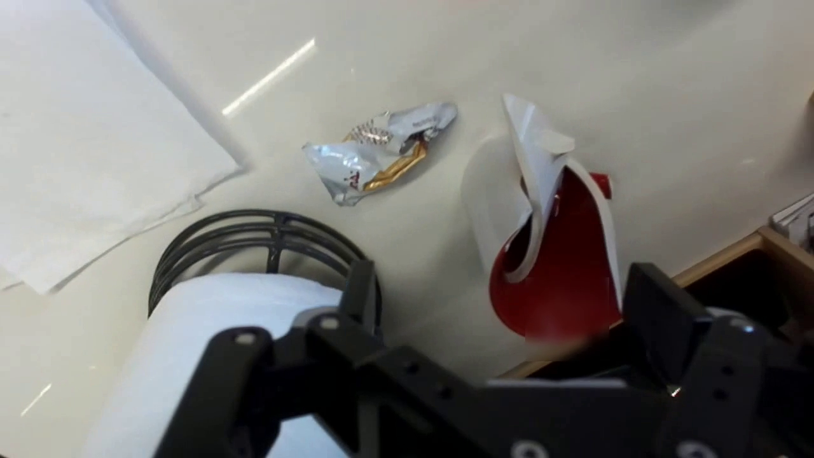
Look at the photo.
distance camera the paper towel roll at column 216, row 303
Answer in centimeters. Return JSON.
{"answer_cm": 25.6}
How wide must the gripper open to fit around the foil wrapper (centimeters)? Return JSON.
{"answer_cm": 3.8}
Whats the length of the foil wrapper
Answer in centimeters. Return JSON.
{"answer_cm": 7.8}
